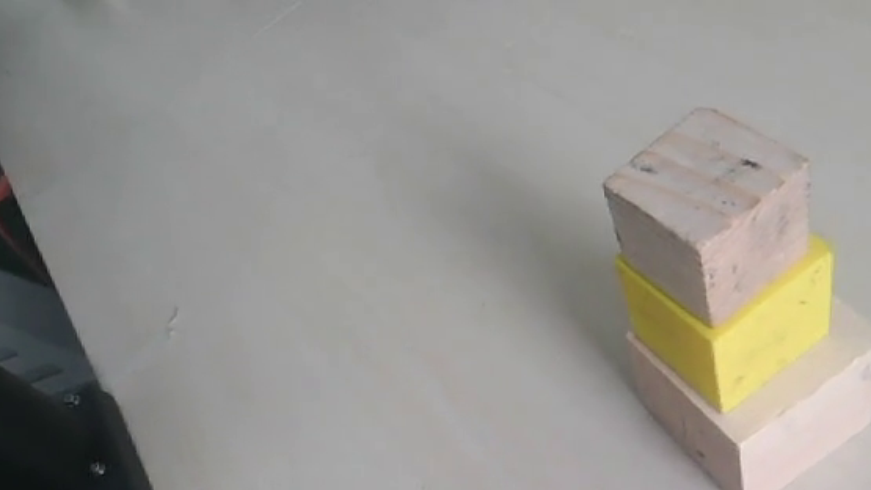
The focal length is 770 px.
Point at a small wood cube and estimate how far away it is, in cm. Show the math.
Pixel: (708, 208)
Edge pixels: (640, 272), (786, 148)
Apparent size = √((786 − 640)² + (272 − 148)²) = 192 px
True size ≈ 7.1 cm
Distance from the camera = focal length × true size / apparent size = 770 × 7.1 / 192 = 28.5 cm
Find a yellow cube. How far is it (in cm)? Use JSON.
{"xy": [730, 360], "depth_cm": 31.1}
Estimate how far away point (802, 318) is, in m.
0.320
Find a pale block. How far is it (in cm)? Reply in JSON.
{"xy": [754, 448], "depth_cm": 34.2}
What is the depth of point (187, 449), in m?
0.537
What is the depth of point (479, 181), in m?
0.591
